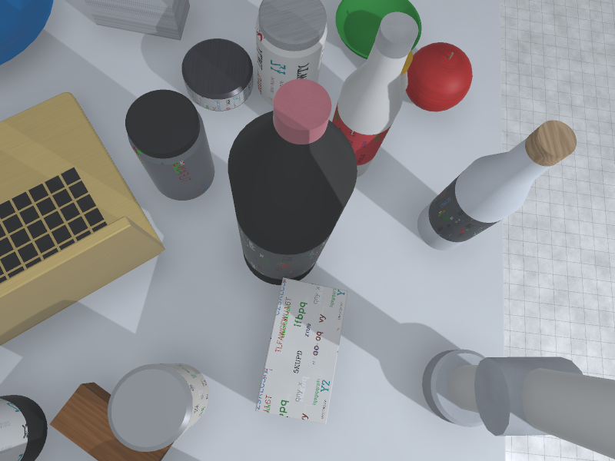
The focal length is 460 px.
| depth at the surface at column 101, row 232 (centimetres) | 30.3 |
| nearer the camera, the can at pixel column 217, row 74 or the bottle at pixel column 376, row 89 | bottle |
| the block at pixel column 94, row 427 z-depth (centimetres) | 43.4 |
| deeper of the jar at pixel column 171, row 144 and the surface at column 65, row 206 | surface at column 65, row 206 |
| closer: the surface at column 261, row 85 or the surface at column 512, row 446 | surface at column 261, row 85 |
| the surface at column 441, row 211 camera range (centimetres) | 48.3 |
